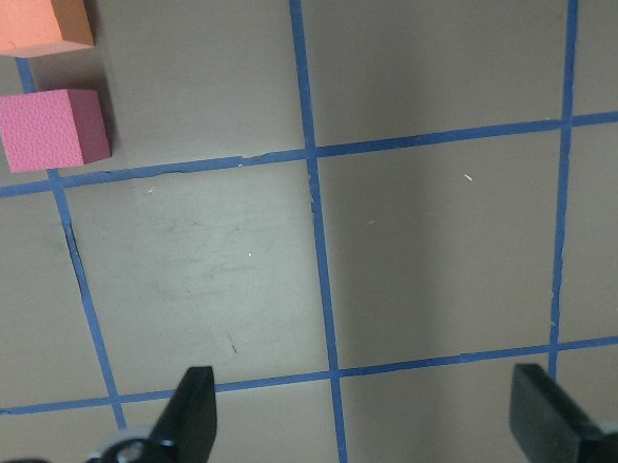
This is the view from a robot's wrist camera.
measured fingertip distance to the orange block at (33, 24): 381 mm
the pinkish-red block at (51, 130) forward offset from the gripper tips along the tool axis: 246 mm
the pinkish-red block at (51, 130) left-right relation to gripper: left
